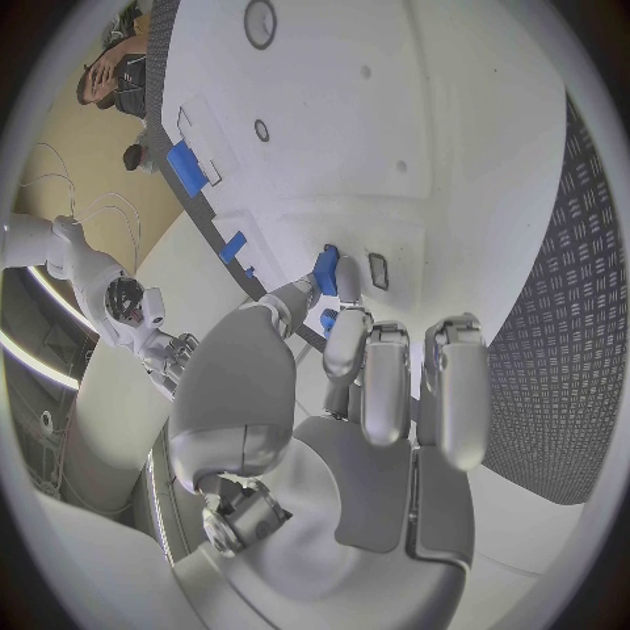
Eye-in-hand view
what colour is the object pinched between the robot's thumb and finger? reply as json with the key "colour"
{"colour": "blue"}
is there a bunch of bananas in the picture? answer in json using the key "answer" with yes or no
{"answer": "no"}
The point at (437, 257) or the point at (252, 154), farther from camera?
The point at (252, 154).
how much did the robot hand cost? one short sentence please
i can't tell what the robot hand cost from a photo.
